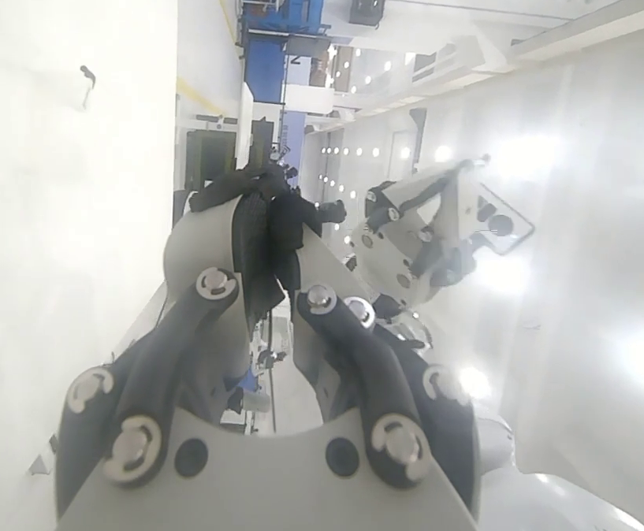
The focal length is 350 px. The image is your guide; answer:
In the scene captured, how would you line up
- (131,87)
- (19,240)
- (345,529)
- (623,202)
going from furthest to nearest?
(623,202) > (131,87) > (19,240) > (345,529)

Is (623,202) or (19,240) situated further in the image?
(623,202)

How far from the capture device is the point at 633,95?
5.340 m

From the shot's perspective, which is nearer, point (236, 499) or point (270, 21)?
point (236, 499)

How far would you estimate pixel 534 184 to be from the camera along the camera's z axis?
256.94 inches

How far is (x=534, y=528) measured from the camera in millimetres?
411

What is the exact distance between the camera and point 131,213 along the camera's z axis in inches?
19.06

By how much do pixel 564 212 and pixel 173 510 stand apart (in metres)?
7.292

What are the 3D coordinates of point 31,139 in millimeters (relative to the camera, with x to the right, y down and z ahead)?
(-241, -104, 248)

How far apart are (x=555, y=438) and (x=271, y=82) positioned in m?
7.762

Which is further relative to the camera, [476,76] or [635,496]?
[476,76]

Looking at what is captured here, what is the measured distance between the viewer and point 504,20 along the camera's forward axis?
636.3cm

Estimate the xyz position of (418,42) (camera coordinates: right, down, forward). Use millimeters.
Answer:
(1910, -4533, 6699)

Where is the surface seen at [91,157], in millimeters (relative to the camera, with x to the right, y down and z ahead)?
(-258, -121, 345)

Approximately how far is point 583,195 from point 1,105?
7.171 metres

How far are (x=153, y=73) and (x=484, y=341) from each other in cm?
779.7

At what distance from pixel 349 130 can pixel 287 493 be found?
8.723 m

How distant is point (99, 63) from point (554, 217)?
7.203m

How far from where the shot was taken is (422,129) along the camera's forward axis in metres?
8.382

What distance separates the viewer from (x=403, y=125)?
825.4 centimetres

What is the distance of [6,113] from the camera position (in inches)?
8.58

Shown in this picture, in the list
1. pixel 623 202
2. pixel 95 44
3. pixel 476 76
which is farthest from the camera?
pixel 476 76

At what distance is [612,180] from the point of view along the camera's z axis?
5576 millimetres
